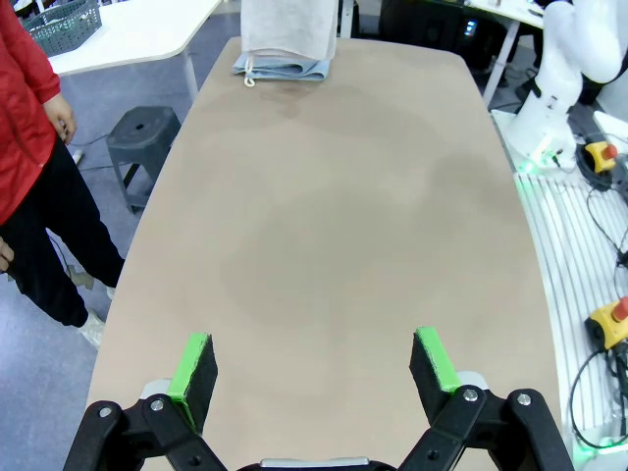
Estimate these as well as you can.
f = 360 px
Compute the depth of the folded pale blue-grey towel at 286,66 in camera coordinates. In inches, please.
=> 26.8 inches
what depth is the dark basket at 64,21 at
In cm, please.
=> 76.7 centimetres
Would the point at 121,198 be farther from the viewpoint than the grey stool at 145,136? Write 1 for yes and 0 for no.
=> 1
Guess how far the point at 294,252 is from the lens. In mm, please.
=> 466 millimetres
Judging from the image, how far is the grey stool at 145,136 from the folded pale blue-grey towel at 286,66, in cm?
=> 83.9 centimetres
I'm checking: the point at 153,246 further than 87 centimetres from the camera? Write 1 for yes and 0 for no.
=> 0
